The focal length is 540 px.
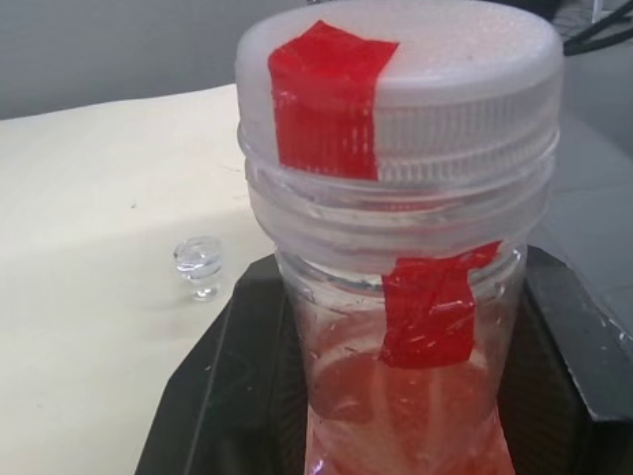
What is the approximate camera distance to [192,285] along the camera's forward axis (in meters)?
0.33

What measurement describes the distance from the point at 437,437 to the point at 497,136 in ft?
0.14

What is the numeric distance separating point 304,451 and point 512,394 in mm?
28

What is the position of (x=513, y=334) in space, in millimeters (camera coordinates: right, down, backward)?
(26, 12, -69)

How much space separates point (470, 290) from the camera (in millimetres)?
61

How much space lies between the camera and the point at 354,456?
79 mm

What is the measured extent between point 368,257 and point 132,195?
404mm

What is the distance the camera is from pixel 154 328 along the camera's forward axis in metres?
0.30

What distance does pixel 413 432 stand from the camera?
0.238 feet

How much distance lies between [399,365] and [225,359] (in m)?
0.02

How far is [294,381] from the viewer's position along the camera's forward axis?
0.224 feet

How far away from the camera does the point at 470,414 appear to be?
72 millimetres

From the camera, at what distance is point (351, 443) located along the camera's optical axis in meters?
0.08

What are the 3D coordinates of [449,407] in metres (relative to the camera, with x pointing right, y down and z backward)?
(0.017, 0.022, -0.070)

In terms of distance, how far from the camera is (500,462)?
0.263 ft

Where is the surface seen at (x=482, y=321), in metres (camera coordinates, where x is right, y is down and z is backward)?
(0.020, 0.010, -0.064)
